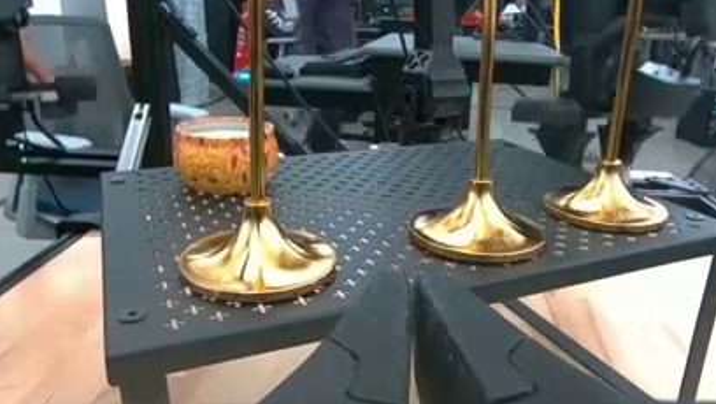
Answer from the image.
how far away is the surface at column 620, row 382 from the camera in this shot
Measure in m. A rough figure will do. 0.40 m.
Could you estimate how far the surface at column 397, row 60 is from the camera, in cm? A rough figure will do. 121 cm.
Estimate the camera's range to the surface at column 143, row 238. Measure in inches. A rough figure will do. 11 in.
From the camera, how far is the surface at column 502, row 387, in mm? 64 mm.
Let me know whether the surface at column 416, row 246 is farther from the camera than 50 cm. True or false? False.
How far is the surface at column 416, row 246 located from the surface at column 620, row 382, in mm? 222 mm.
